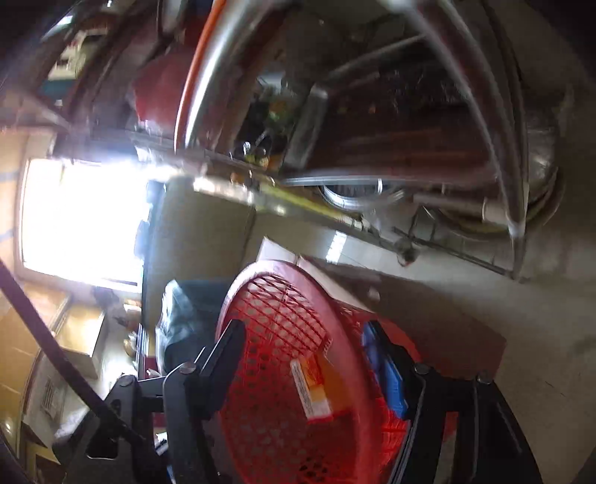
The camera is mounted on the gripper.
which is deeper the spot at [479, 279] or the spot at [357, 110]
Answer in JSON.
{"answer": "spot at [479, 279]"}
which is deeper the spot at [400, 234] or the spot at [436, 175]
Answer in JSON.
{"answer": "spot at [400, 234]"}
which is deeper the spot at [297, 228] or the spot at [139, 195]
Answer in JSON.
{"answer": "spot at [139, 195]"}
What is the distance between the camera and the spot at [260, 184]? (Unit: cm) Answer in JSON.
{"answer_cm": 37.1}
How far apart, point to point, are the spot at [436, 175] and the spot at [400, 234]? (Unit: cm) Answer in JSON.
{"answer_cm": 46.6}
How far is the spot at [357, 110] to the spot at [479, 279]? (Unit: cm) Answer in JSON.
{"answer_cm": 45.6}
